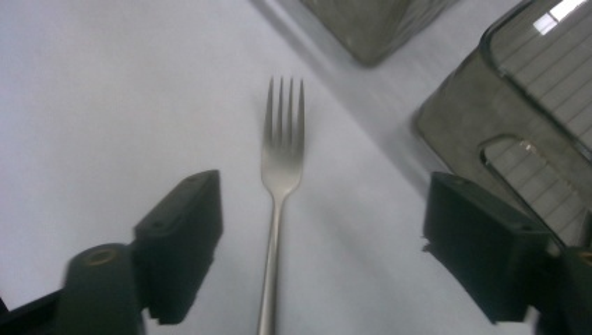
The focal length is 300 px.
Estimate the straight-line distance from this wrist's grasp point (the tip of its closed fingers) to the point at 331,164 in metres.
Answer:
0.067

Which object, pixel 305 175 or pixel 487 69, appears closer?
pixel 487 69

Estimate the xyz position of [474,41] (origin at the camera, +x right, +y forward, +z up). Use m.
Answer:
(0.112, 0.190, 0.080)

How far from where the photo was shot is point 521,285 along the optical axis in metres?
0.066

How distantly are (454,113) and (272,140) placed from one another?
0.096 m

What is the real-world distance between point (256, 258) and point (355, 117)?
3.93 inches

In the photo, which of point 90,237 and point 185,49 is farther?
point 185,49

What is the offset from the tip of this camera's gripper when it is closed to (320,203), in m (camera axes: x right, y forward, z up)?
(0.005, 0.061, -0.014)

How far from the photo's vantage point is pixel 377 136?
0.180 m

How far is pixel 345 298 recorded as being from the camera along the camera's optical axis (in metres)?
0.164

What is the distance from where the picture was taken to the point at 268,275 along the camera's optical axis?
0.540 feet

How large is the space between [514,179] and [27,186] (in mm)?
283

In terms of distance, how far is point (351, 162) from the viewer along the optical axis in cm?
17.7

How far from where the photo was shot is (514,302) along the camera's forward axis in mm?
67

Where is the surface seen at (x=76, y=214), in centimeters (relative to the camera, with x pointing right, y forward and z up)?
(-12.6, 17.3, -2.7)

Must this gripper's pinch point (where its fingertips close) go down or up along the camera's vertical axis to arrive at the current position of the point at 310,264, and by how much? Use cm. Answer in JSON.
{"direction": "down", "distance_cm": 4.7}

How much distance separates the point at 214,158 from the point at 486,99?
138mm

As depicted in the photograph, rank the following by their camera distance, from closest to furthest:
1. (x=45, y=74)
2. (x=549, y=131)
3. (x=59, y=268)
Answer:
(x=549, y=131) → (x=59, y=268) → (x=45, y=74)

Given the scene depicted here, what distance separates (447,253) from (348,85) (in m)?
0.124

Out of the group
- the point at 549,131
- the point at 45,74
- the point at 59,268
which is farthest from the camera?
the point at 45,74

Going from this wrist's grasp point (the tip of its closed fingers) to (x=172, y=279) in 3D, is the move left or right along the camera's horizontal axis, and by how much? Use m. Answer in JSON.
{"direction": "left", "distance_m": 0.036}

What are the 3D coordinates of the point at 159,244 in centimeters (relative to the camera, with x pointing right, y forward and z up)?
(-2.8, 6.3, -1.6)

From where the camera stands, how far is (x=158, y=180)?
0.176m

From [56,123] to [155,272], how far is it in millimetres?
173

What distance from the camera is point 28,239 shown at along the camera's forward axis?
17.1 centimetres

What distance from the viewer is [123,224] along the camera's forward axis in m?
0.172
